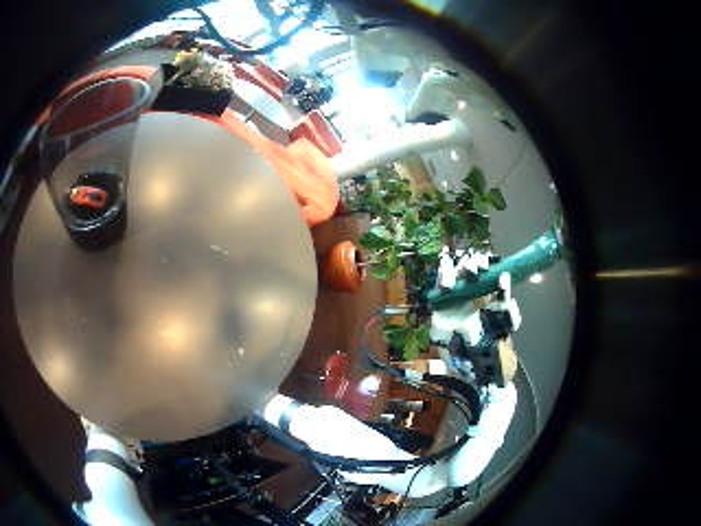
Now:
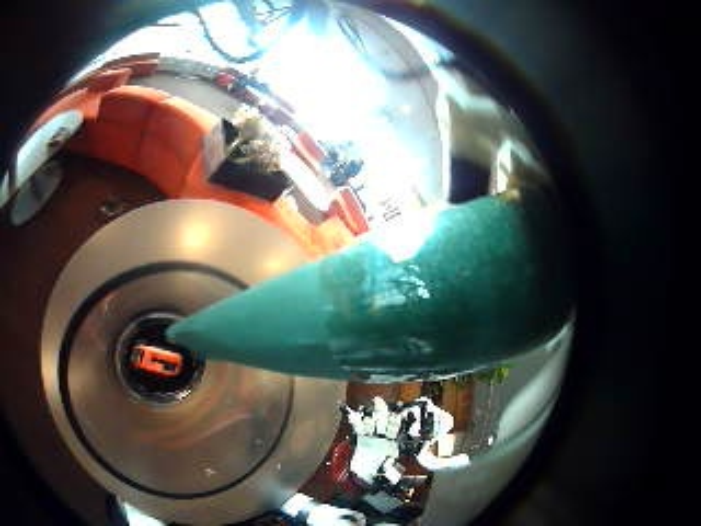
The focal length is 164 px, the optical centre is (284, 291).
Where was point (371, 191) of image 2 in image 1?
[346, 120]
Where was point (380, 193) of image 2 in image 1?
[355, 121]
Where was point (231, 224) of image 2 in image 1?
[168, 123]
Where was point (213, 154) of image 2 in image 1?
[157, 89]
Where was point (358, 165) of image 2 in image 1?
[328, 93]
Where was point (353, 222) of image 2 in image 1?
[324, 144]
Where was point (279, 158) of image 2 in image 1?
[221, 79]
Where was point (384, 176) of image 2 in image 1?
[357, 102]
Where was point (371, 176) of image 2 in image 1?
[342, 102]
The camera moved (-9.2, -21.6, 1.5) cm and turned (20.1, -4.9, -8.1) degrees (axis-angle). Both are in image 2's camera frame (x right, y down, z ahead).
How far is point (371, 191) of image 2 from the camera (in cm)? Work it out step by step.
In image 1: (346, 120)
Lens distortion: too large to triangulate
Depth by eye ≈ 368.3 cm
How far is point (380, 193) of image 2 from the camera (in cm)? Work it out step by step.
In image 1: (355, 121)
Lens distortion: too large to triangulate
Depth by eye ≈ 364.1 cm
